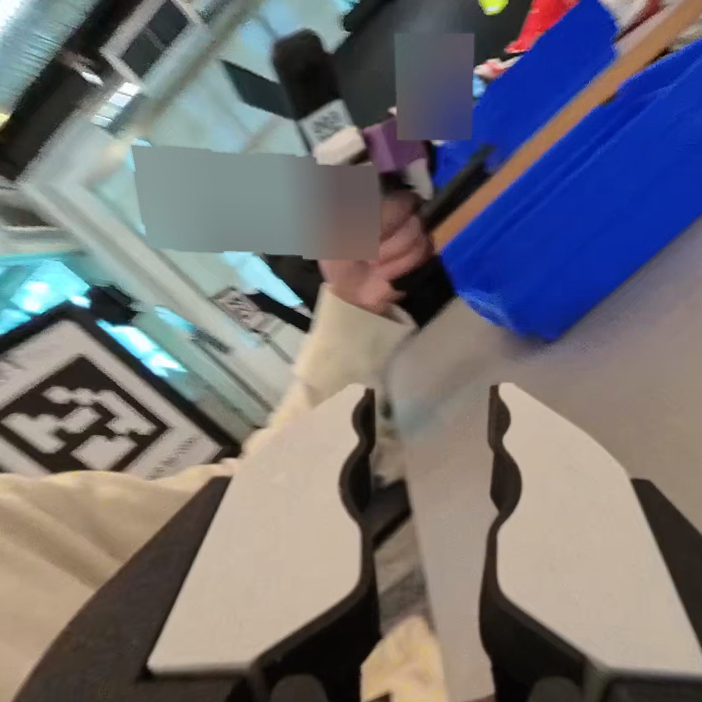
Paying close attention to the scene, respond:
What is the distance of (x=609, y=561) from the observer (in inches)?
2.62

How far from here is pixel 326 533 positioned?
0.258 feet

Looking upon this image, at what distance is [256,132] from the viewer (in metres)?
5.096

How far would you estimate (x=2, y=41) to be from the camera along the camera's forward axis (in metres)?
3.175

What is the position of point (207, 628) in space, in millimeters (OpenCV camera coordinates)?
(-19, 38, 65)

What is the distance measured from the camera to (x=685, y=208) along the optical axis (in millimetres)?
401

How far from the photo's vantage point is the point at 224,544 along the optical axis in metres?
0.079

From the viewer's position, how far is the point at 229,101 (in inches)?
199.08

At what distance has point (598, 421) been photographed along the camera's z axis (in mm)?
290

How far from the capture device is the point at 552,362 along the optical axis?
39.8 cm

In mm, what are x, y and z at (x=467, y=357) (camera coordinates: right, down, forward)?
(137, 11, 556)

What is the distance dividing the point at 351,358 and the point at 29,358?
0.464 metres

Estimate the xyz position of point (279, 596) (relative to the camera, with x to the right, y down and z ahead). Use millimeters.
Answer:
(-10, 36, 68)

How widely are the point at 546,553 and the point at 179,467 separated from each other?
740 mm
